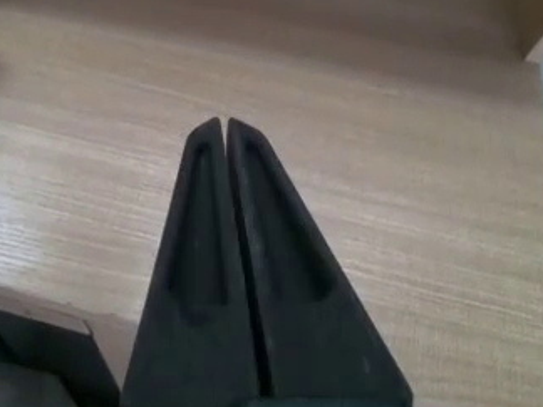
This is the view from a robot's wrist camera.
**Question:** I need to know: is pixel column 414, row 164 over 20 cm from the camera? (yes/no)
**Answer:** yes

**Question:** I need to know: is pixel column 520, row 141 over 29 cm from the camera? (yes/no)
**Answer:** yes

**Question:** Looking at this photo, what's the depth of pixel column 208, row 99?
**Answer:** Approximately 49 cm.

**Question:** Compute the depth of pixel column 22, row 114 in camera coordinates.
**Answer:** Looks like 45 cm.

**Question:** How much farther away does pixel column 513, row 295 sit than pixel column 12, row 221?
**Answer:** That's about 6 cm.

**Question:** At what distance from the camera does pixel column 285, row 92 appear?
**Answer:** 51 cm from the camera.

